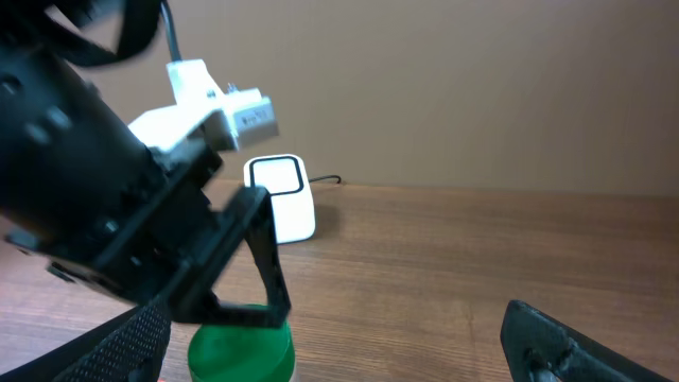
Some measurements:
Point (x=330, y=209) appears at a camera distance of 56.9 cm.
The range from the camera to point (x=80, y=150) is 12.2 cm.
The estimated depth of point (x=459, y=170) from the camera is 61.0 cm.
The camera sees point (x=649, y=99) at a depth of 51.1 cm.
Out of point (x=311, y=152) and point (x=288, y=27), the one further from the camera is point (x=311, y=152).
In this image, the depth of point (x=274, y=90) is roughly 60.4 cm.
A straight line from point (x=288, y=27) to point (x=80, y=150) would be 49.8 cm long.
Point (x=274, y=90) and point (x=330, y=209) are 23.2 cm apart.
